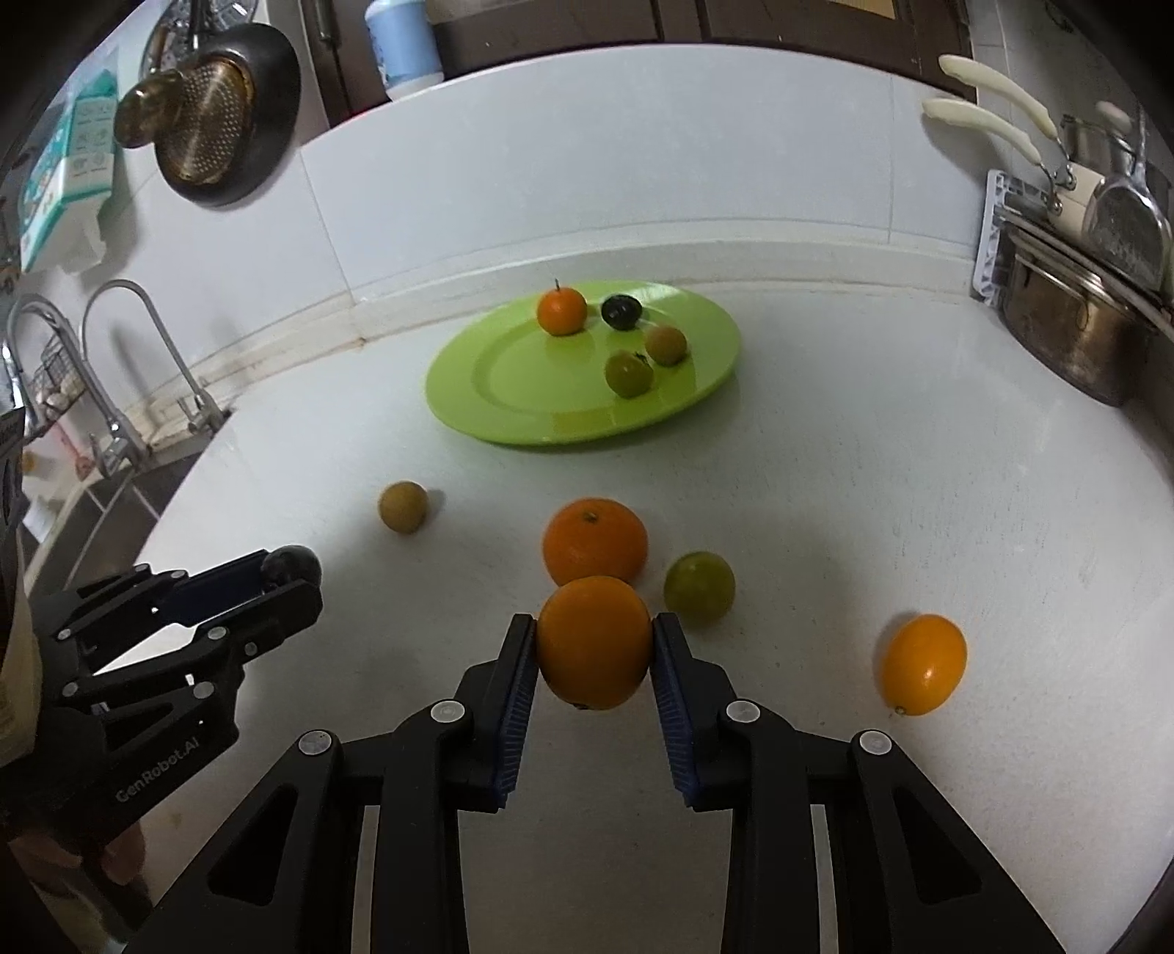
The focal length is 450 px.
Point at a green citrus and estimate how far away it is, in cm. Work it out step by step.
Location: (699, 585)
Endpoints: (673, 562), (726, 614)
Span in the image = √((726 - 673)² + (614 - 562)²) = 74 px
Real span ≈ 2.7 cm
Depth = focal length · real span / span in the image = 450 · 2.7 / 74 = 16.4 cm
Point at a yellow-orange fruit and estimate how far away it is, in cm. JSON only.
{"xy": [923, 665], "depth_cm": 11.1}
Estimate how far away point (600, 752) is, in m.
0.14
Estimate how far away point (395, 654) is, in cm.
17.4
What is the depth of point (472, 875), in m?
0.11
